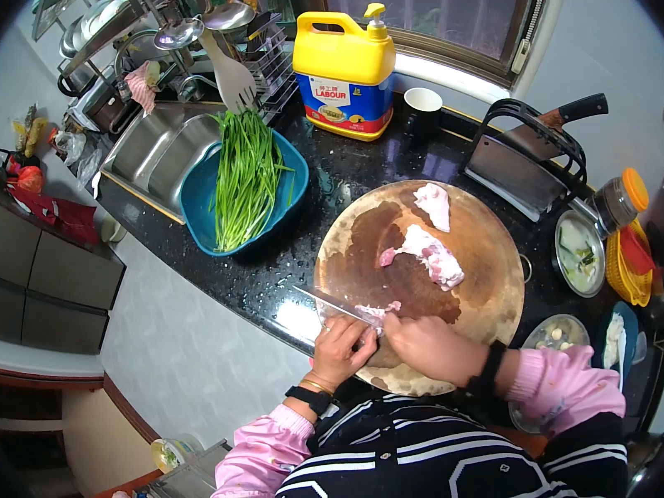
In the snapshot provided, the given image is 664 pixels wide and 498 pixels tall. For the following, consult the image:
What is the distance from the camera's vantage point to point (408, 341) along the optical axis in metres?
0.282

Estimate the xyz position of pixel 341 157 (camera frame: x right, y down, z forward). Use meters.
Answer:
(0.021, -0.202, 0.542)

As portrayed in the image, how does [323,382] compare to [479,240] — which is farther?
[479,240]

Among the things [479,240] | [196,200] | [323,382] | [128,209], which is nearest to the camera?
[323,382]

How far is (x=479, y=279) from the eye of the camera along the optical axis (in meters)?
0.392

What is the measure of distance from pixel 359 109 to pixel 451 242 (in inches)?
11.98

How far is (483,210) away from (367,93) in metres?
0.309

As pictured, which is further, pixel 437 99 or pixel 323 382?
pixel 437 99

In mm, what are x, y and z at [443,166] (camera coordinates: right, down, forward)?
(247, -181, 508)

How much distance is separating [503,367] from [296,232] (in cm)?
42.2

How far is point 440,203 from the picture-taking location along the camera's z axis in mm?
433

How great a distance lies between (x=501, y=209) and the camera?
45.8 centimetres

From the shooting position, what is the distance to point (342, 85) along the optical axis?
0.402m

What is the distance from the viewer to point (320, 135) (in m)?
0.568

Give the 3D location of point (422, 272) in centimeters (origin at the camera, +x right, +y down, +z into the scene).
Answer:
(15.2, 4.0, 41.0)

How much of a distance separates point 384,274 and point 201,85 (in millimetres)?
871

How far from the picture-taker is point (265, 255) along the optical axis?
1.620 feet

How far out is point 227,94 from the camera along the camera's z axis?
41.2 centimetres

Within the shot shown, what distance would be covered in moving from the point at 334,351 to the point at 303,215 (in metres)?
0.283

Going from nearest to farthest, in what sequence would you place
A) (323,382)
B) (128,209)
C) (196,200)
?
(323,382)
(196,200)
(128,209)

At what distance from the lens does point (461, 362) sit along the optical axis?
0.239m

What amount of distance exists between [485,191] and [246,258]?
0.529 meters

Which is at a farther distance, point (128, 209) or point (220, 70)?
point (128, 209)
